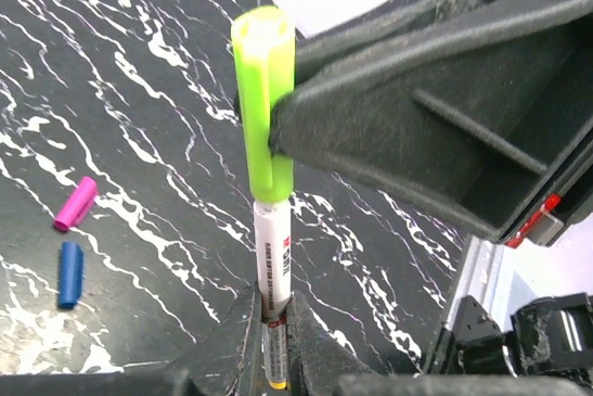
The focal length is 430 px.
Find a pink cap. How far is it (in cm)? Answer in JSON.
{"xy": [81, 201], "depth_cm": 29.3}
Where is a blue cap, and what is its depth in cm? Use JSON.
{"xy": [72, 266], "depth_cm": 27.2}
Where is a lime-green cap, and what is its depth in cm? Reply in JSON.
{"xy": [261, 33], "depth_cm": 8.1}
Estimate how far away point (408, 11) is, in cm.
10.3
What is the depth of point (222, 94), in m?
0.44
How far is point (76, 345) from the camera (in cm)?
26.2
